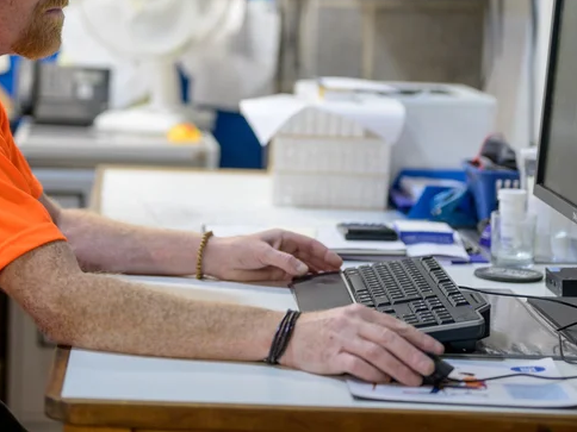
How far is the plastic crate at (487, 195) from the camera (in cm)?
211.1
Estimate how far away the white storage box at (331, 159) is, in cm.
236.1
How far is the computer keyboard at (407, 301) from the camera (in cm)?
149.5
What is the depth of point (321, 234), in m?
1.91
